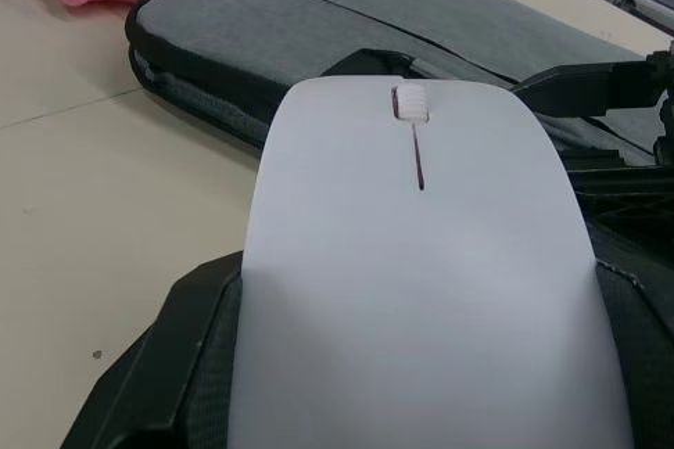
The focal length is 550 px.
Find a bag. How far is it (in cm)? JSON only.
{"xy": [312, 2], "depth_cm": 29.4}
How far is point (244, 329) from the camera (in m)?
0.073
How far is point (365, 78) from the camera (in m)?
0.111
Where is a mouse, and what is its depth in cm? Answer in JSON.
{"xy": [429, 392], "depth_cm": 6.8}
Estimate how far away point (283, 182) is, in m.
0.086
